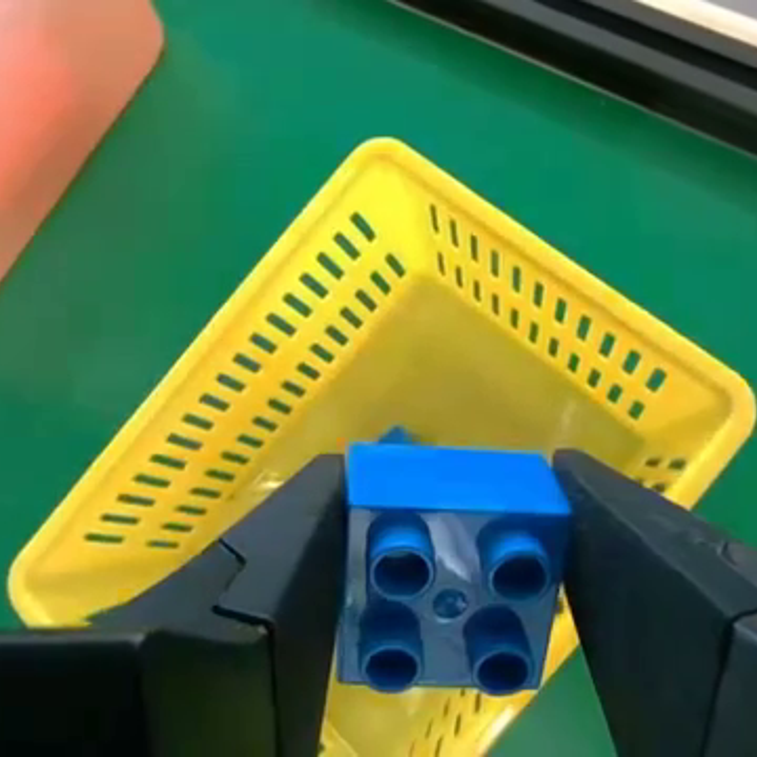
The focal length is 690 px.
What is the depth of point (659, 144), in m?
0.22
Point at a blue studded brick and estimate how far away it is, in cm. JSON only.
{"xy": [453, 564], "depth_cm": 9.5}
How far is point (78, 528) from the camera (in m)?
0.18
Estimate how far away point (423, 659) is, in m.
0.10
